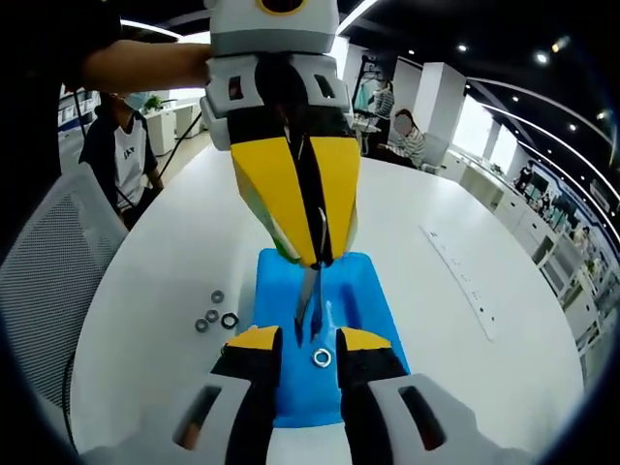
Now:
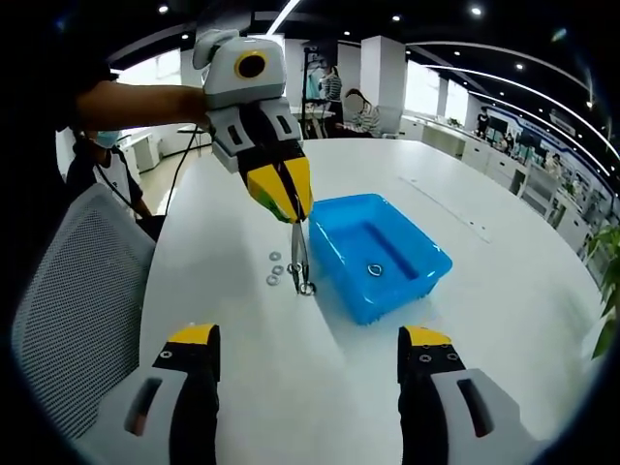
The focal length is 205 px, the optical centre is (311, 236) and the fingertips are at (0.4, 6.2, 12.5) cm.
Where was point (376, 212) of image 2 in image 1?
[361, 278]
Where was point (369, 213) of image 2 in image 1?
[353, 278]
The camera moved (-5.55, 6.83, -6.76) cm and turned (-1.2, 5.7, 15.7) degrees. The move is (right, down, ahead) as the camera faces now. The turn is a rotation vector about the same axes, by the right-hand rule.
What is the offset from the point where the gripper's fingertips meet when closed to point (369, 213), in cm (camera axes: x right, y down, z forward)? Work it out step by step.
In image 1: (353, 278)
Lens distortion: small
Without the rotation = (353, 278) rotated by (1.2, -5.7, -15.7) degrees = (341, 263)
Shift in y = 263 - 213 = 50 px
Pixels from centre = 263 - 236 = 27 px
Depth = (focal length * move down - pixels from centre * move ahead) / shift = (205 * 6.83 - 27 * (-6.76)) / 50 = (1400.15 - (-182.52)) / 50 = 1582.67 / 50 = 31.7 cm
Right of the camera ≈ 9.3 cm
Down from the camera ≈ -3.7 cm
Offset = (right, down, depth) - fingertips = (9.3, -3.7, 31.7) - (0.4, 6.2, 12.5) = (8.9, -9.9, 19.2) cm
Is that point where the fingertips would close? no
